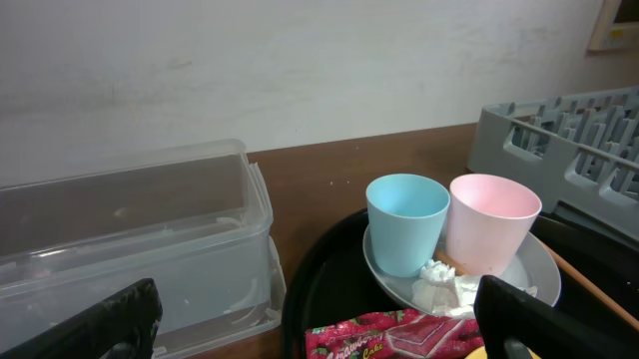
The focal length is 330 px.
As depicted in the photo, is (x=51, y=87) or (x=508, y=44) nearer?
(x=51, y=87)

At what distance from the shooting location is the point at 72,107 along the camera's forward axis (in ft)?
1.67

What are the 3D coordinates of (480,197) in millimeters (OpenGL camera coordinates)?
(165, -18, -332)

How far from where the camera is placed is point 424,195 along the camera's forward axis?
0.33m

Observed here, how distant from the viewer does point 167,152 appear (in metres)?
0.58

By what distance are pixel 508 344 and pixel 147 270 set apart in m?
0.23

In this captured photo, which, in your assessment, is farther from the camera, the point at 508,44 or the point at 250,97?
the point at 508,44

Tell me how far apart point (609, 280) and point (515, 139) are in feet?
0.71

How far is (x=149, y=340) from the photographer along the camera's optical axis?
90mm

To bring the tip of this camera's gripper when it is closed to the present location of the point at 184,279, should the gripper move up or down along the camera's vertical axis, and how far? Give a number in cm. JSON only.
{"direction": "down", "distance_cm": 4.2}

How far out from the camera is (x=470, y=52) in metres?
0.67

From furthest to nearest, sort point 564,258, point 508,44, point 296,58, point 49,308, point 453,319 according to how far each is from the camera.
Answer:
point 508,44
point 296,58
point 564,258
point 453,319
point 49,308

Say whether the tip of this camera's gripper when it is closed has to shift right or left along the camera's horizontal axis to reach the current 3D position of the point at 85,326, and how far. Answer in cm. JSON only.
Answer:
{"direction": "left", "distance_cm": 4.8}

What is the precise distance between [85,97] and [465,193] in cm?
56.9

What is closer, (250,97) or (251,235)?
(251,235)

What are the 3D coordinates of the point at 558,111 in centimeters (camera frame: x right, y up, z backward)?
(41.3, 11.9, -55.7)

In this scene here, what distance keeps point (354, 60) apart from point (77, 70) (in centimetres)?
45.4

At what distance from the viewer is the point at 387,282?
31.5 cm

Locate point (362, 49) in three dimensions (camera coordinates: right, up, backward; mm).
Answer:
(79, 242, -599)

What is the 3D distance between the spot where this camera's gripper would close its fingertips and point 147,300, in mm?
47

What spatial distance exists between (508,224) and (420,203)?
0.09 metres

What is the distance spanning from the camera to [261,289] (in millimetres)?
285

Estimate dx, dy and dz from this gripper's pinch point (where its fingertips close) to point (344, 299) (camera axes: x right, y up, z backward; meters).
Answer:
(0.024, -0.080, -0.212)

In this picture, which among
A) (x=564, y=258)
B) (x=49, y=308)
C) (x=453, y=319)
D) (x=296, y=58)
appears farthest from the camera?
(x=296, y=58)

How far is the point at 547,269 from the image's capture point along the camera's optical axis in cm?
31.4

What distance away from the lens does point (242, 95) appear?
576 mm

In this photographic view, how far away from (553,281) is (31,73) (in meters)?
0.71
